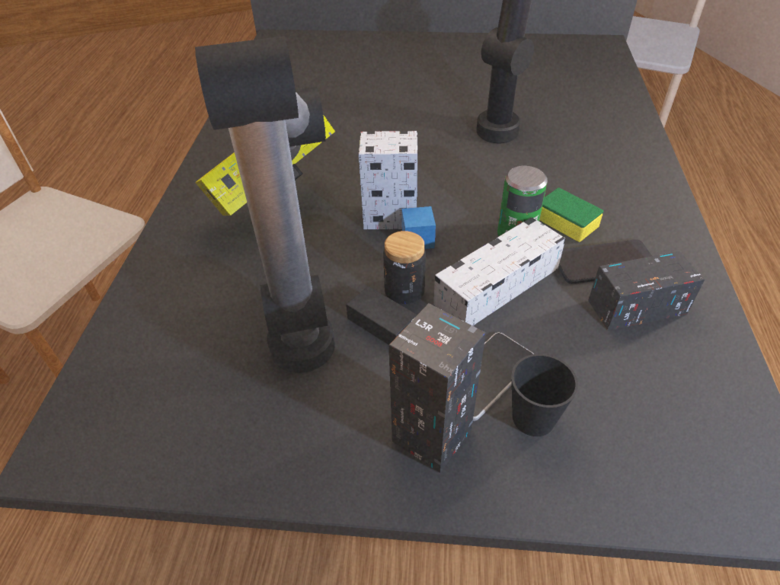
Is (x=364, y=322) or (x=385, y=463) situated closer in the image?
(x=385, y=463)

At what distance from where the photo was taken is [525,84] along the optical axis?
55.05 inches

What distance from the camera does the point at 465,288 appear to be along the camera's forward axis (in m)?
0.845

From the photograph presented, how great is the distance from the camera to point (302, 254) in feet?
2.290

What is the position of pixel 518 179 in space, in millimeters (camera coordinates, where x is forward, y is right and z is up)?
(930, 202, 178)

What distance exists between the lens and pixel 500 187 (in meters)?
1.119

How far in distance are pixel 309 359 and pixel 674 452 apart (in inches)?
18.91

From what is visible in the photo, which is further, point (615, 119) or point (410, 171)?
point (615, 119)

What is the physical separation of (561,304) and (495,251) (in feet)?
0.429

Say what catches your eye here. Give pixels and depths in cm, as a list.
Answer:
- cup (541, 388): 76.9 cm
- jar (404, 266): 85.4 cm

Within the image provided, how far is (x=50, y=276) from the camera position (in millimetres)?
1465

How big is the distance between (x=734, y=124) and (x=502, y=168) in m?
2.164

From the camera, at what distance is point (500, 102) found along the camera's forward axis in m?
1.175

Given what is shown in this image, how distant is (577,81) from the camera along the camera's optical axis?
1403 millimetres

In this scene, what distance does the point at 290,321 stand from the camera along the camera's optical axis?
765 millimetres

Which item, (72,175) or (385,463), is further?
(72,175)

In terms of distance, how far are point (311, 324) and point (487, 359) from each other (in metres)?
0.250

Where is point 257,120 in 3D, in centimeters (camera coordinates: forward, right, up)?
(53.3, -11.9, 15.5)
